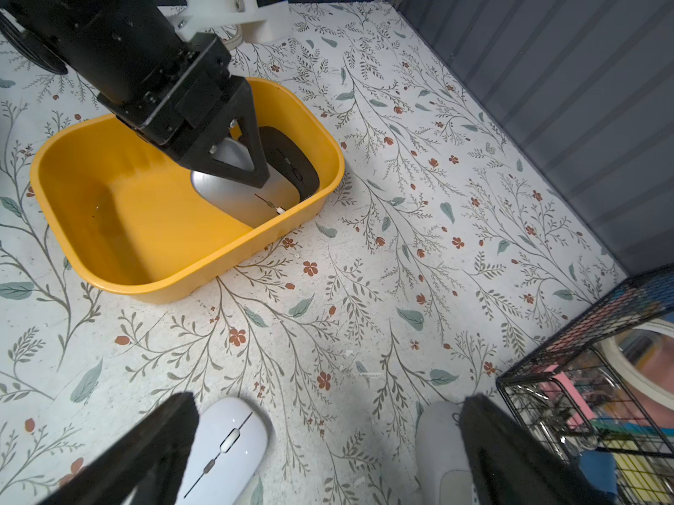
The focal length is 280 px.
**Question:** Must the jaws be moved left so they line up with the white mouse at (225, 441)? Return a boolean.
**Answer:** True

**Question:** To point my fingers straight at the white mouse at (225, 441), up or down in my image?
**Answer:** Down

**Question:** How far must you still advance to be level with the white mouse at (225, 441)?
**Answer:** 6.3 cm

